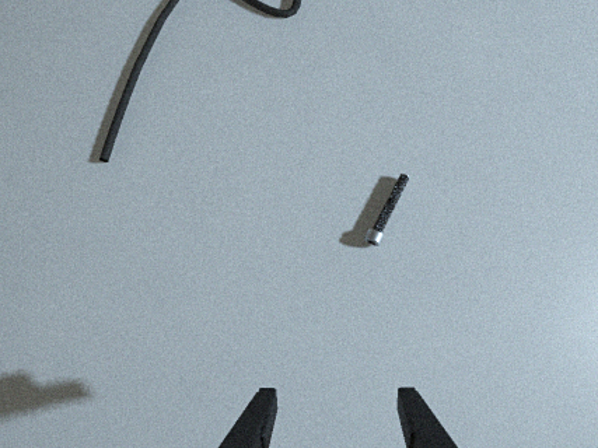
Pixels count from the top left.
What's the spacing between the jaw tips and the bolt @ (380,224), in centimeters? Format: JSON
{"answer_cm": 11.2}
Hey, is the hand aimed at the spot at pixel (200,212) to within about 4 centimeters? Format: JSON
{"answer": false}
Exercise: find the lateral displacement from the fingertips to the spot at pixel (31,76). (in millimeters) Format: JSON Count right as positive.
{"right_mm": -198}
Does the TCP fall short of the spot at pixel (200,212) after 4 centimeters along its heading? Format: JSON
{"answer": true}
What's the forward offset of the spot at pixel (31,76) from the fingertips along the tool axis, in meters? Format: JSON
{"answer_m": 0.108}
